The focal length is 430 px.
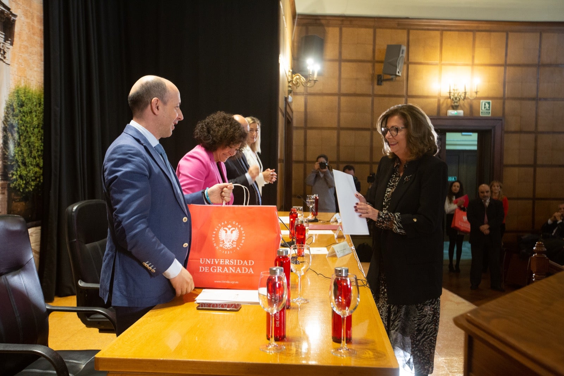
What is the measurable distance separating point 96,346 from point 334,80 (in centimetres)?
583

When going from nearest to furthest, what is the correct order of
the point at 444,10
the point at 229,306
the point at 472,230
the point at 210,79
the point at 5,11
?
the point at 229,306 → the point at 5,11 → the point at 210,79 → the point at 472,230 → the point at 444,10

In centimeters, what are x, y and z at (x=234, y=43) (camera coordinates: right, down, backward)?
(-50, -151, -444)

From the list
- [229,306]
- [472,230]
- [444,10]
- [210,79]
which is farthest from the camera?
[444,10]

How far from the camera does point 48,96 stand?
3673 mm

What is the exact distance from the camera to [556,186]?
7.67m

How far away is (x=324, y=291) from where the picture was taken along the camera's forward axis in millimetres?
1605

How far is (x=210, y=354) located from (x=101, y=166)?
3.57 m

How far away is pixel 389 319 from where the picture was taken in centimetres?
204

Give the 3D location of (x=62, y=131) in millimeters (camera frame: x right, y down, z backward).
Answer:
(-1941, -503, -3761)

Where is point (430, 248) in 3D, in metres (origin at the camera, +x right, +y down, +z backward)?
(0.69, 0.28, -1.97)

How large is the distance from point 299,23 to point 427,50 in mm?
2303

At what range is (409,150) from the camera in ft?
6.62

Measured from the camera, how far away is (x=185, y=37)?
439 centimetres

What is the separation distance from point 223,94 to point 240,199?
68.0 inches

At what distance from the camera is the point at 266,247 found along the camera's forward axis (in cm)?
157

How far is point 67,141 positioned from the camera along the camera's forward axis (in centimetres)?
387

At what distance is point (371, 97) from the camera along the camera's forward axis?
24.5ft

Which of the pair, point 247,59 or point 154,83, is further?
point 247,59

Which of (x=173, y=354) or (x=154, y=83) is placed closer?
(x=173, y=354)

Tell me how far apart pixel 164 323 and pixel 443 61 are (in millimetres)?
7444

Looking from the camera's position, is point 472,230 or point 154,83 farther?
point 472,230

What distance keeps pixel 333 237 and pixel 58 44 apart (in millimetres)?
2891
